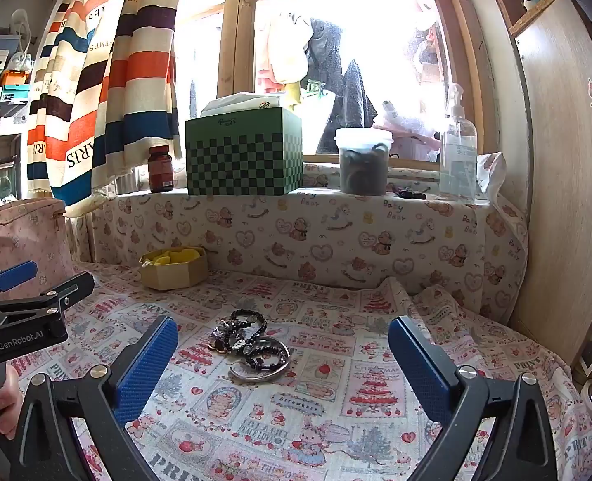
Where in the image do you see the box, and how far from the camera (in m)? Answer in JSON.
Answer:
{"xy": [174, 269], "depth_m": 0.354}

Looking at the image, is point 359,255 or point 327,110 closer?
point 359,255

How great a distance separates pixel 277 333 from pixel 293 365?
5.7 cm

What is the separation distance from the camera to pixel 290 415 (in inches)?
6.40

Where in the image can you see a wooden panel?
(564, 181)

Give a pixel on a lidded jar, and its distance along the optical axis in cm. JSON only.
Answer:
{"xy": [362, 160], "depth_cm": 36.6}

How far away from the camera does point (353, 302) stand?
1.147ft

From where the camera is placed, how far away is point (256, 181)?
370 mm

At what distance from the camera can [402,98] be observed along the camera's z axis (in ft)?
2.61

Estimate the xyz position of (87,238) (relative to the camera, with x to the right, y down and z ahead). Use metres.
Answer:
(-0.596, -0.007, 0.547)

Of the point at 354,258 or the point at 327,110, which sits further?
the point at 327,110

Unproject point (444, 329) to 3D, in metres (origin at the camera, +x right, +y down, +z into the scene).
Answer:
(0.188, 0.111, 0.266)

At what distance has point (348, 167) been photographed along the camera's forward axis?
38.3cm

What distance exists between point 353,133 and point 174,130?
38.7cm

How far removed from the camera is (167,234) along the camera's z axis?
0.47 metres

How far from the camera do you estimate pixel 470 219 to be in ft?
1.06

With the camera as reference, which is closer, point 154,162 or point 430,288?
point 430,288

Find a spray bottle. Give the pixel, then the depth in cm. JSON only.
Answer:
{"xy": [457, 148], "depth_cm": 34.7}

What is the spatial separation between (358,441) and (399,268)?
0.934 feet

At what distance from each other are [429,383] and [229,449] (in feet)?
0.47

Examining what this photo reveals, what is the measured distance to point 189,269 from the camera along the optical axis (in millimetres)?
367
